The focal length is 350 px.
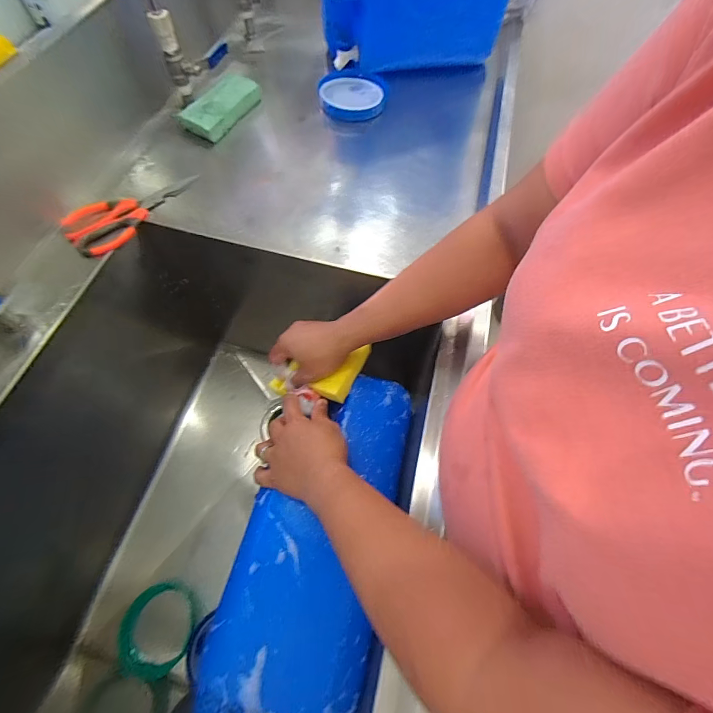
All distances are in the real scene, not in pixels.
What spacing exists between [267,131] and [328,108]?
0.112 m

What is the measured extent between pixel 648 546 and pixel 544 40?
1.096 m

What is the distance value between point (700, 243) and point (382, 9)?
28.03 inches

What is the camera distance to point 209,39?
76.6 cm

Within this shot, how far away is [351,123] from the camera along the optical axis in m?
0.621

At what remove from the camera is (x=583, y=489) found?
141mm

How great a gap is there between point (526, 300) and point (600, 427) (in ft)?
0.240

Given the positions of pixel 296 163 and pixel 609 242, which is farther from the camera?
pixel 296 163

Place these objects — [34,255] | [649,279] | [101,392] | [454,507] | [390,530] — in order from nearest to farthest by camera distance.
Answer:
[649,279] < [390,530] < [454,507] < [34,255] < [101,392]

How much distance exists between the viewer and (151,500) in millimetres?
707

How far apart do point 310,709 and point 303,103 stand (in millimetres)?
866

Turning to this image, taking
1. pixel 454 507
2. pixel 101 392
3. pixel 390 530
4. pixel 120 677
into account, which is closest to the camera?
pixel 390 530

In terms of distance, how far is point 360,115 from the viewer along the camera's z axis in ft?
2.021

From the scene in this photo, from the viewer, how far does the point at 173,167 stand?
54.6cm

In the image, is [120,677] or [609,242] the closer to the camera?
[609,242]

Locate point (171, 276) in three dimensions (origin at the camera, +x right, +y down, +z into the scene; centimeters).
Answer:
(-31.9, -13.8, 60.9)

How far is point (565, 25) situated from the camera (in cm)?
78.0

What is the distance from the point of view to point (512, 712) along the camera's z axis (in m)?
0.144

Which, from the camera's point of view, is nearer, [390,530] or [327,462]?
[390,530]

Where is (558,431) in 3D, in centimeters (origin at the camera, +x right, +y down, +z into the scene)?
(9.3, 3.5, 16.3)

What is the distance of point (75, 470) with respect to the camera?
82.4 centimetres

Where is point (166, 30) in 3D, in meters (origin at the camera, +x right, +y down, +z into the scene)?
(-0.277, -0.474, 0.514)

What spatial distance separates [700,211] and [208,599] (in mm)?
786
